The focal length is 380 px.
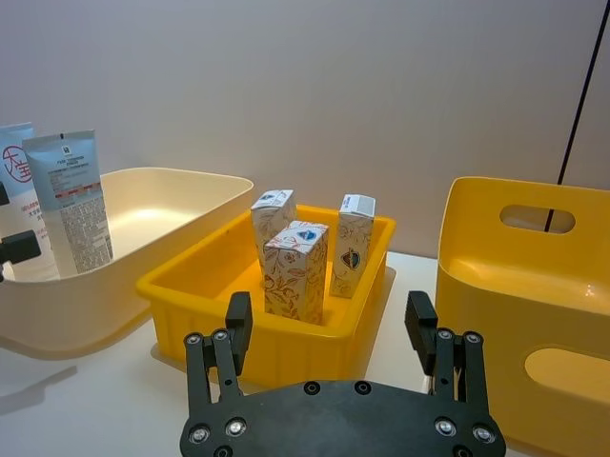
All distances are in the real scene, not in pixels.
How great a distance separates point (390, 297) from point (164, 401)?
0.822ft

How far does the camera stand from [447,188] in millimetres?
477

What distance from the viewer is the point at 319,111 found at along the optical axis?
1.639 ft

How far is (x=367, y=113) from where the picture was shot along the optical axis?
47.8 centimetres

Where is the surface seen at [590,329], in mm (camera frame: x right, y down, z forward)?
(147, 53, 192)

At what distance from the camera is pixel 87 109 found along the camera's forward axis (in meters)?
0.64

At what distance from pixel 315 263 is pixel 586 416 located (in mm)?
200

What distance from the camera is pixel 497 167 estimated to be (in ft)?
1.47

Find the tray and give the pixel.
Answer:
(192, 287)

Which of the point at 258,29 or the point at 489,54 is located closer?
the point at 489,54

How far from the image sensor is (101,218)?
39.4 centimetres

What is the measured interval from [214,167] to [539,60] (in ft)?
1.47

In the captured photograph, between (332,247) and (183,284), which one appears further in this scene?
(332,247)

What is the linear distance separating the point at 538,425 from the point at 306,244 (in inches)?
7.71

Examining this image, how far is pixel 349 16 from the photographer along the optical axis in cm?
44.4

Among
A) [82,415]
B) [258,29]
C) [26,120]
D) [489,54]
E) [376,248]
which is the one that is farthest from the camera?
[26,120]

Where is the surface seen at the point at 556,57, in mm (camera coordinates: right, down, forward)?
(263, -181, 391)

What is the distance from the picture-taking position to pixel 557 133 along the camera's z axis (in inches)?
16.34
